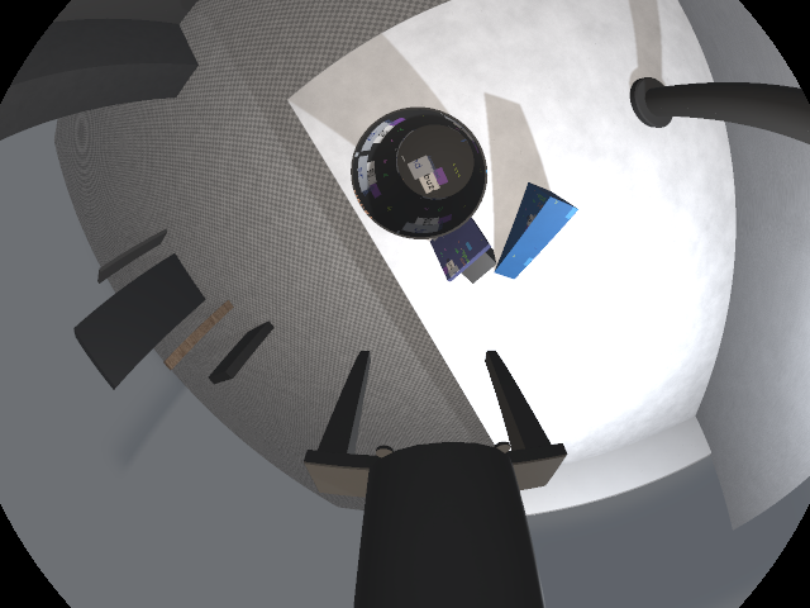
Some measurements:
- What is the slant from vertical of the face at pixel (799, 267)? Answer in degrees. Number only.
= 0
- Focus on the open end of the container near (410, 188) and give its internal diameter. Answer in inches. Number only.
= 5.0
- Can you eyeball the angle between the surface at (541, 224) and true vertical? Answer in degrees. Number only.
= 54
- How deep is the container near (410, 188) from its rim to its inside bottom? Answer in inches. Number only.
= 7.6
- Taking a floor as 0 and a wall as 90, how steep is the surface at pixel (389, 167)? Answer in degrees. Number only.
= 89
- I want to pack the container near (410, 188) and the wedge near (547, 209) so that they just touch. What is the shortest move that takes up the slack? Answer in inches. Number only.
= 3.5
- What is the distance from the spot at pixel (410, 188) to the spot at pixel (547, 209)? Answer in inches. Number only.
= 8.7
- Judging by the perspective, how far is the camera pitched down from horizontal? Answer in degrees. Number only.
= 55
